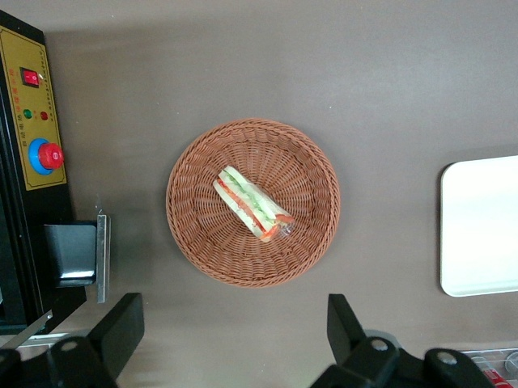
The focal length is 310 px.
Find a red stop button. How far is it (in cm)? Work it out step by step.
Pixel: (51, 158)
Edge pixels: (50, 143), (50, 169)
Size in pixels = 169 - 143 = 26 px
Physical size: about 4.1 cm
Depth = focal length * physical size / size in pixels = 310 * 4.1 / 26 = 48.9 cm
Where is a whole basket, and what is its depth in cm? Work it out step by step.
Pixel: (278, 158)
Edge pixels: (176, 241), (330, 164)
Size in pixels = sqrt((330 - 176)^2 + (241 - 164)^2) = 172 px
Physical size: about 29.2 cm
Depth = focal length * physical size / size in pixels = 310 * 29.2 / 172 = 52.6 cm
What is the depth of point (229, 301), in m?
0.628
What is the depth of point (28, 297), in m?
0.462
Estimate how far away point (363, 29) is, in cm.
51.7
